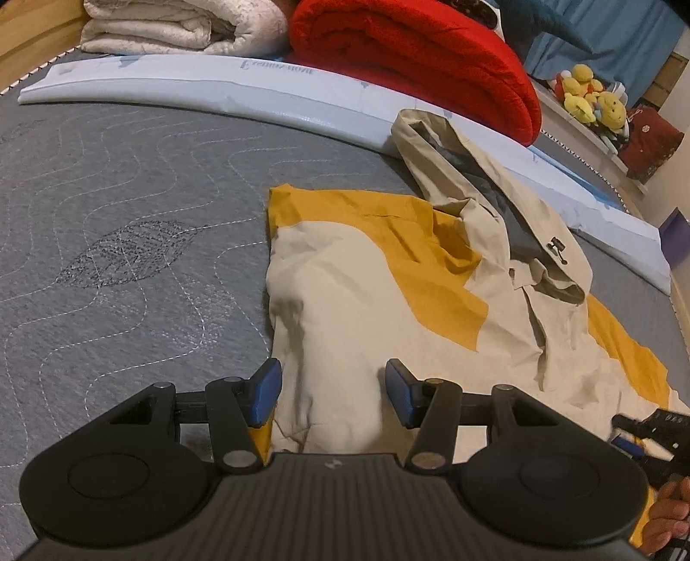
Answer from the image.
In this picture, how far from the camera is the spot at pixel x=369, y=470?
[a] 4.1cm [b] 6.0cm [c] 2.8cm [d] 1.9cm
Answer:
[b]
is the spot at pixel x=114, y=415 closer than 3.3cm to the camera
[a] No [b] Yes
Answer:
[a]
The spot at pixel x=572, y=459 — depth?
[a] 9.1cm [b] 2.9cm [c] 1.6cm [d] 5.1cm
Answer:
[d]
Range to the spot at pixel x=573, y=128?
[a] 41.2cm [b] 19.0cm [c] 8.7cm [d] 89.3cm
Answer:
[d]
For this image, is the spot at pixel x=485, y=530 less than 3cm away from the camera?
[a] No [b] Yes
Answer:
[a]
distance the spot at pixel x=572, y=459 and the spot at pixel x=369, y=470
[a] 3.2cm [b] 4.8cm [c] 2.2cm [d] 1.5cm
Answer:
[b]
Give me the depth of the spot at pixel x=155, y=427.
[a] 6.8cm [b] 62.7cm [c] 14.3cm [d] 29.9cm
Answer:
[a]
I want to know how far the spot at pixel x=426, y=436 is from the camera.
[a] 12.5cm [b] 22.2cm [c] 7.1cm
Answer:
[c]
